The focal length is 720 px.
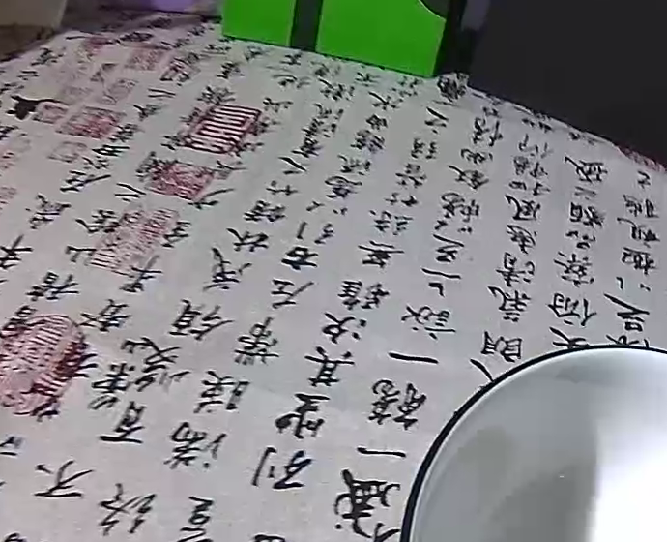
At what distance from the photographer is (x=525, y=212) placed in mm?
407

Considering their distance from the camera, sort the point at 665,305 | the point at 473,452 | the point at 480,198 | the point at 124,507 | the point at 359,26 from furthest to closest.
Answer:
the point at 359,26 → the point at 480,198 → the point at 665,305 → the point at 124,507 → the point at 473,452

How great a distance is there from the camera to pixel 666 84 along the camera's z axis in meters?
0.445

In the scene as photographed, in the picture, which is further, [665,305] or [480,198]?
[480,198]

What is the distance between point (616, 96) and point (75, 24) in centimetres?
42.1

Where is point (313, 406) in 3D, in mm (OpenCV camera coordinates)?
(-8, 54, 287)

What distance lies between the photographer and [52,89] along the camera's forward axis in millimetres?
472

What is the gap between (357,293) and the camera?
1.120ft

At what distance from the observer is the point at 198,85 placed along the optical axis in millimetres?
479

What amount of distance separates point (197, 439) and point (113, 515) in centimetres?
4.5

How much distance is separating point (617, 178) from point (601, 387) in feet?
1.045

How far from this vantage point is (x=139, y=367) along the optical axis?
29.6 cm

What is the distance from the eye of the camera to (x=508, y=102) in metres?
0.512

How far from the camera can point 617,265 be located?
1.251ft

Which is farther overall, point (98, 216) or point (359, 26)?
point (359, 26)

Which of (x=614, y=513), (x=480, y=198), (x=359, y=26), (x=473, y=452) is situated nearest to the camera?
(x=473, y=452)

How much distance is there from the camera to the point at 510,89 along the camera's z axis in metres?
0.506

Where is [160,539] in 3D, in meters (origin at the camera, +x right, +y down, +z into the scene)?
(-0.064, 0.092, 0.239)

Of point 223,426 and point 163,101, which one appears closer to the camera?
point 223,426

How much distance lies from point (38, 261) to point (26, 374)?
0.242 feet

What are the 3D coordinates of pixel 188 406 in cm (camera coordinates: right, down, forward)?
(-5.9, 5.3, 28.4)

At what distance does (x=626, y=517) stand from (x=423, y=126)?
0.334 meters

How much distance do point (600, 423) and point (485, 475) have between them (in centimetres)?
3.7
